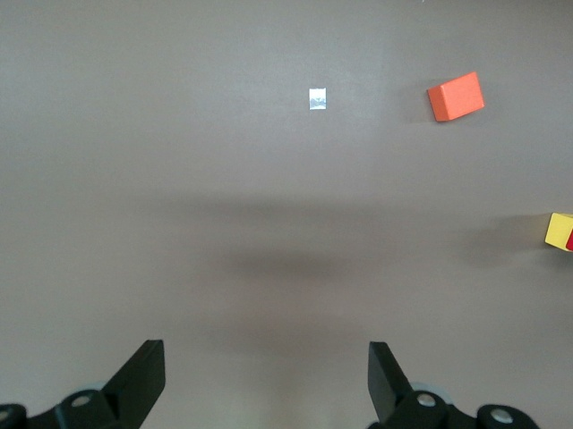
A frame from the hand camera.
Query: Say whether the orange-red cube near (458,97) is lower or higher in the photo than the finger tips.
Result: higher
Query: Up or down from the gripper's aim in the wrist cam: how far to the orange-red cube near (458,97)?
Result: up by 19.8 cm
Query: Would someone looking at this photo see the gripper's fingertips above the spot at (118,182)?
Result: no
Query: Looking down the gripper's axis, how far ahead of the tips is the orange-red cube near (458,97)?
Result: 32.0 cm
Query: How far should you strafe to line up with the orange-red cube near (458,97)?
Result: right by 23.9 cm
